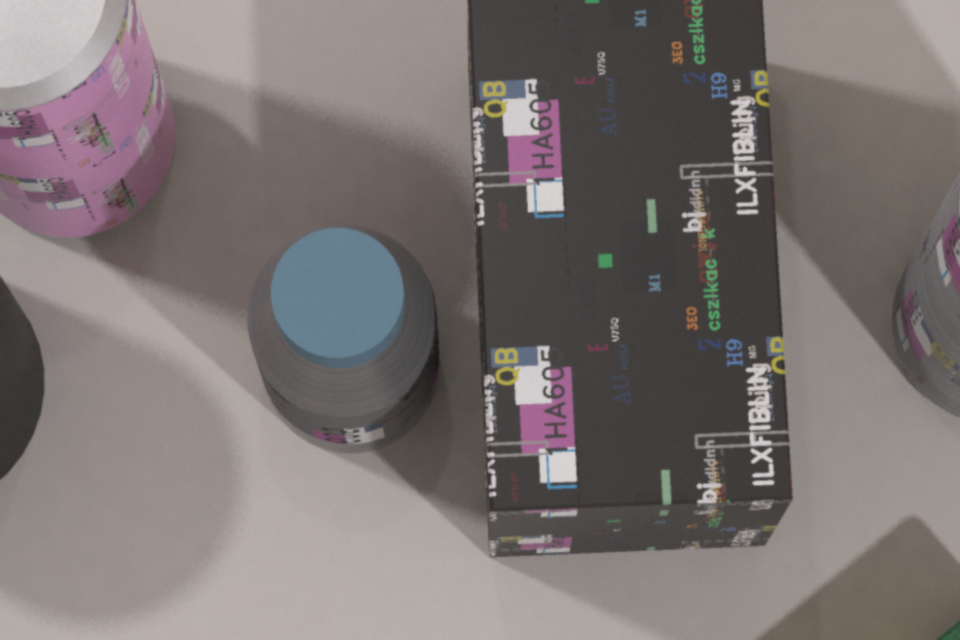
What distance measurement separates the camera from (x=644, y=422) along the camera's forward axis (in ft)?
2.628

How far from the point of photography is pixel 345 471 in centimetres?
88.0

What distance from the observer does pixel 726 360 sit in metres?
0.804

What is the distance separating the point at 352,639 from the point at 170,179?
0.126 m

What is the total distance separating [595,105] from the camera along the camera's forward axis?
816mm

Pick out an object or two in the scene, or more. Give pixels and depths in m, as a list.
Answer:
- bottle [345, 337]: 0.795 m

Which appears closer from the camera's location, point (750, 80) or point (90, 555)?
point (750, 80)

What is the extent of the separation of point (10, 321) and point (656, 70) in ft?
0.528

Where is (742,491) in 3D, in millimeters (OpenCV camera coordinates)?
(59, 39, 798)

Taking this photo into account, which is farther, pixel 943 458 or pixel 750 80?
pixel 943 458

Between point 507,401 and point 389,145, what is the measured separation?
117 mm

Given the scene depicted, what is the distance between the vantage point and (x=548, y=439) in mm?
800

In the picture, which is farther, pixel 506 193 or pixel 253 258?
pixel 253 258

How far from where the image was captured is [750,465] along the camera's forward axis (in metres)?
0.799

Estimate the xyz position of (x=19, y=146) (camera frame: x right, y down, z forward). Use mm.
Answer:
(-104, -39, 795)

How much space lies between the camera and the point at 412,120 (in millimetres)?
898

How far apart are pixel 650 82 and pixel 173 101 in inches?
5.65

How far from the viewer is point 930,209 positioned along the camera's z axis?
0.893 m
